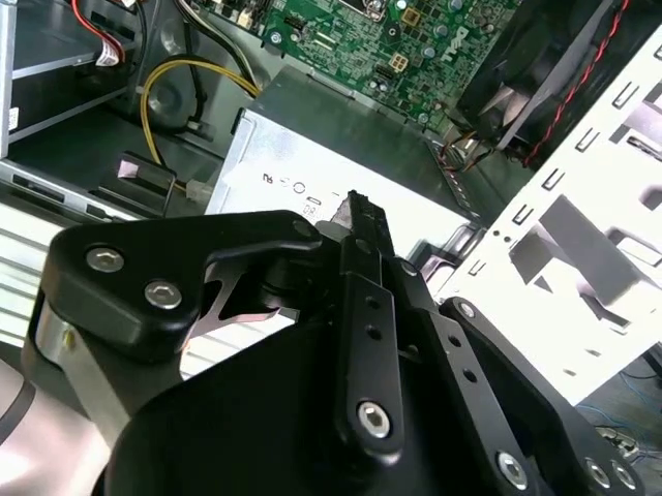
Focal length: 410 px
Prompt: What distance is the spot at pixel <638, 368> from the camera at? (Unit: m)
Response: ~1.627 m.

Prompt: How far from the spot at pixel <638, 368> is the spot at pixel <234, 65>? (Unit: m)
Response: ~1.960 m.

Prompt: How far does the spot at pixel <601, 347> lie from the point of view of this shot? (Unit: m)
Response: ~0.484 m.

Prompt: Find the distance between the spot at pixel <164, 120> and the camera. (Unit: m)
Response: ~0.352 m.

